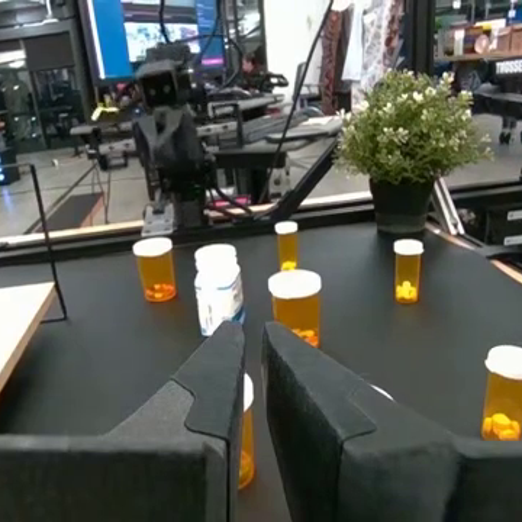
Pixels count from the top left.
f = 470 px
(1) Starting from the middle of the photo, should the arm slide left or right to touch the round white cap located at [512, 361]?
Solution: right
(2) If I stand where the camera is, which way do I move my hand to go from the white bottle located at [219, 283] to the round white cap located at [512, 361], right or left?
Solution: right
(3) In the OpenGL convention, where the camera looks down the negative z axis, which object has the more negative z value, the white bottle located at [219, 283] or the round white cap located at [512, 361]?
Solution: the white bottle
